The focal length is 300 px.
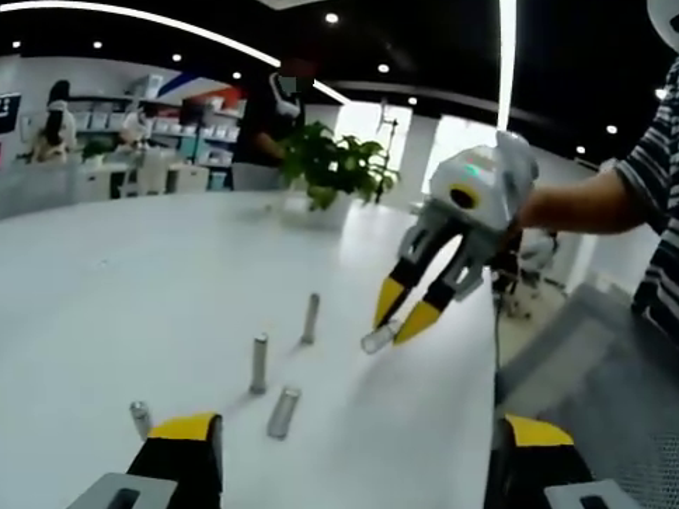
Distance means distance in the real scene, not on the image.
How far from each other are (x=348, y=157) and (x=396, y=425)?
755 mm

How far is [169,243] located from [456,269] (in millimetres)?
545

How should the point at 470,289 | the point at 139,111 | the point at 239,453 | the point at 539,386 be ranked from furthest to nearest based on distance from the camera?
the point at 139,111, the point at 539,386, the point at 470,289, the point at 239,453

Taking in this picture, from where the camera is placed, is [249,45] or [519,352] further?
[249,45]

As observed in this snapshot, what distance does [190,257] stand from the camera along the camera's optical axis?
0.49 m

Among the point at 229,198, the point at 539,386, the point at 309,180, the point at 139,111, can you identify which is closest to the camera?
the point at 539,386

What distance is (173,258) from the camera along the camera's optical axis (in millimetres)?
472

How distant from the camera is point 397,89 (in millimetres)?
4312

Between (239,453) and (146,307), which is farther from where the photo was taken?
(146,307)

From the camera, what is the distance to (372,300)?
473 millimetres

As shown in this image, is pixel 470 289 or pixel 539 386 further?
pixel 539 386

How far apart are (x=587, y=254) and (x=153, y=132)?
6931 mm

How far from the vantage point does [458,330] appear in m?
0.42

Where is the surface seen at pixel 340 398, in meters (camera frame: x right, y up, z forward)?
(-0.001, -0.129, 0.244)

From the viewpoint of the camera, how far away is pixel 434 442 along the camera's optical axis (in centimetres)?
20.5

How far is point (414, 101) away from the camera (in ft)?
15.38

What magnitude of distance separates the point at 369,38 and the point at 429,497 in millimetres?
4363

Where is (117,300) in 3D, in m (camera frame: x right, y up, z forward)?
(-0.291, -0.051, 0.303)

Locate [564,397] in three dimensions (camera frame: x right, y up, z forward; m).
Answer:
(0.239, -0.149, 0.221)

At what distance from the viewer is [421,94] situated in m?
4.29

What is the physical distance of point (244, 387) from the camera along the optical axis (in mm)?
233

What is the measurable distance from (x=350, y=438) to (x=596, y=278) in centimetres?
454.7

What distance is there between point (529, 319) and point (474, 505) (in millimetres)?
3191
